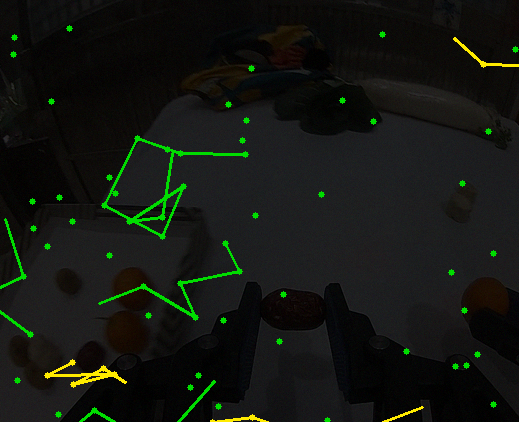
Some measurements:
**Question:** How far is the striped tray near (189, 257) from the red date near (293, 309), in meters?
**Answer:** ~0.111 metres

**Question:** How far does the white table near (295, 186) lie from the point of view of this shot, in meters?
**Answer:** ~0.297 metres

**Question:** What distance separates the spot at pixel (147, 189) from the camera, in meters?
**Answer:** ~0.316 metres

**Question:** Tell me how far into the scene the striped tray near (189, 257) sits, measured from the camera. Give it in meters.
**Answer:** ~0.196 metres

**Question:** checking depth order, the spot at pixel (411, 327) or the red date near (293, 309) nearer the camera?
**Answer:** The red date near (293, 309)

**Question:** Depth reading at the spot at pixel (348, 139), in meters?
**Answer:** ~0.372 metres

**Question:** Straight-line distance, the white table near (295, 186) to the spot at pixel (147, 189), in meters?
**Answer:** ~0.179 metres

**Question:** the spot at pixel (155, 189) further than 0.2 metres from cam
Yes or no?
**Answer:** Yes

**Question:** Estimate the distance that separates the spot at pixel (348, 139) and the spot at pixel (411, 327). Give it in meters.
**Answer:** ~0.281 metres

